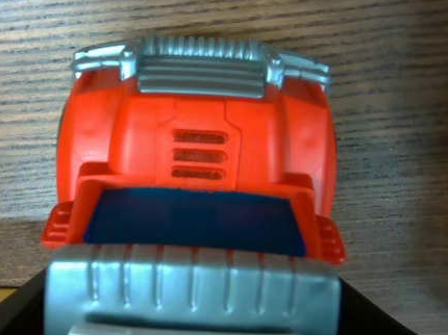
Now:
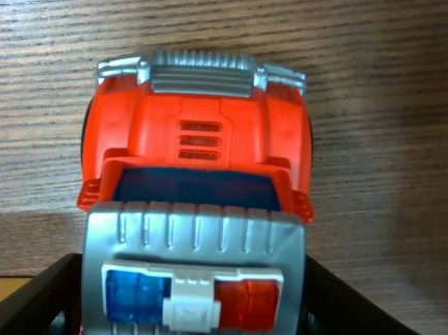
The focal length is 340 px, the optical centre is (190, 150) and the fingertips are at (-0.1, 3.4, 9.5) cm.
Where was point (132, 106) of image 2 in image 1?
[114, 110]
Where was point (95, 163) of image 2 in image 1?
[69, 180]
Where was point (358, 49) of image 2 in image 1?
[389, 34]
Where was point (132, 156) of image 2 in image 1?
[114, 174]
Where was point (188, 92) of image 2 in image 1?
[184, 91]
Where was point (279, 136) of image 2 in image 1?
[299, 147]
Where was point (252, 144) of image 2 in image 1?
[266, 158]
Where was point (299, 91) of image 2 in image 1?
[321, 87]
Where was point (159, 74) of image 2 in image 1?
[149, 67]
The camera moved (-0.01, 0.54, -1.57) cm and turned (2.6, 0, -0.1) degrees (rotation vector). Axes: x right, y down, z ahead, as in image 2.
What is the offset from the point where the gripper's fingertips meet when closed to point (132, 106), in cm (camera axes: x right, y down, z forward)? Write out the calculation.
Match in image 1: (114, 110)
Lens distortion: small
With the camera's turn undone = (114, 110) rotated by (-2.6, 0, 0.1) degrees = (114, 125)
Disparity in y = 125 − 106 = 19 px
Pixels from centre = 125 − 150 = -25 px
Depth = (focal length × move down − pixels from centre × move ahead) ÷ disparity = (340 × 0.54 − (-25) × (-1.57)) ÷ 19 = (183.6 − 39.25) ÷ 19 = 144.35 ÷ 19 = 7.6 cm
Right of the camera = (x − centre x) × depth ÷ focal length = (132 − 190) × 7.6 ÷ 340 = -1.3 cm
Down from the camera = (y − centre y) × depth ÷ focal length = (106 − 150) × 7.6 ÷ 340 = -1.0 cm
Offset = (right, down, depth) − fingertips = (-1.3, -1.0, 7.6) − (-0.1, 3.4, 9.5) = (-1.2, -4.4, -1.9) cm
Between the fingers? no
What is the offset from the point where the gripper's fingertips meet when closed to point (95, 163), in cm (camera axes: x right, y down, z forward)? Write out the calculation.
Match in image 1: (69, 180)
Lens distortion: small
With the camera's turn undone = (69, 180) rotated by (-2.6, 0, 0.1) degrees = (68, 195)
Disparity in y = 195 − 163 = 32 px
Pixels from centre = 195 − 150 = 45 px
Depth = (focal length × move down − pixels from centre × move ahead) ÷ disparity = (340 × 0.54 − 45 × (-1.57)) ÷ 32 = (183.6 − (-70.65)) ÷ 32 = 254.25 ÷ 32 = 7.9 cm
Right of the camera = (x − centre x) × depth ÷ focal length = (95 − 190) × 7.9 ÷ 340 = -2.2 cm
Down from the camera = (y − centre y) × depth ÷ focal length = (163 − 150) × 7.9 ÷ 340 = 0.3 cm
Offset = (right, down, depth) − fingertips = (-2.2, 0.3, 7.9) − (-0.1, 3.4, 9.5) = (-2.1, -3.1, -1.6) cm
Between the fingers? no
